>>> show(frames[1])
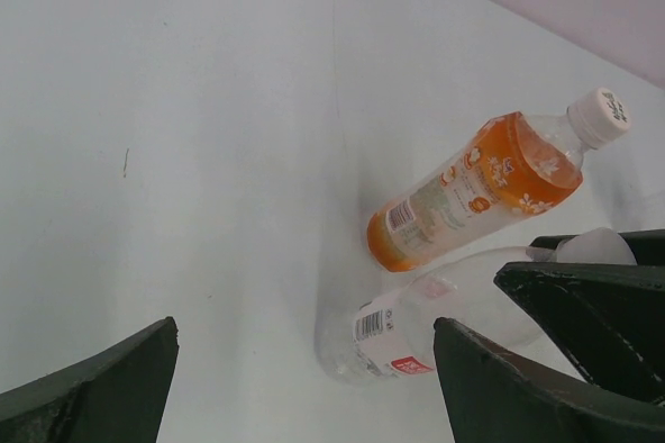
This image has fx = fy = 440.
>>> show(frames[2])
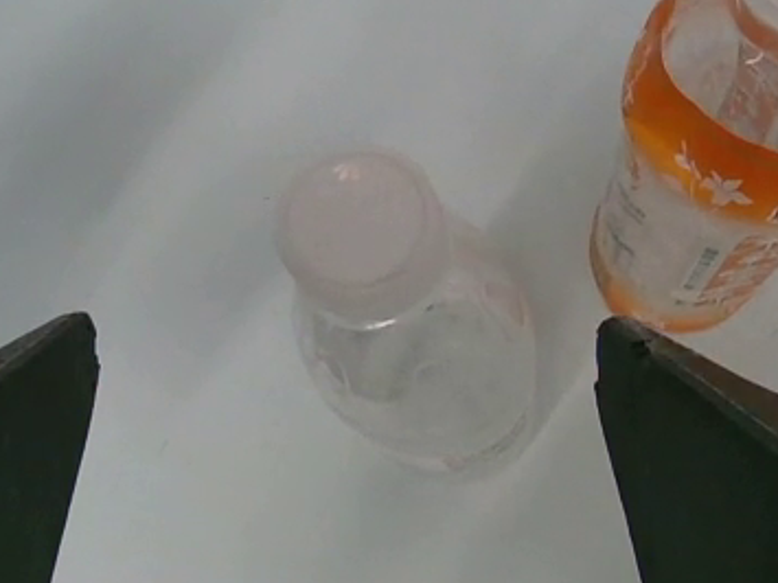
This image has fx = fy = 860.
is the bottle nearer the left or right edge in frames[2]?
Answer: right
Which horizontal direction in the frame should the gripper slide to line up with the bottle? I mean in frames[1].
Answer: right
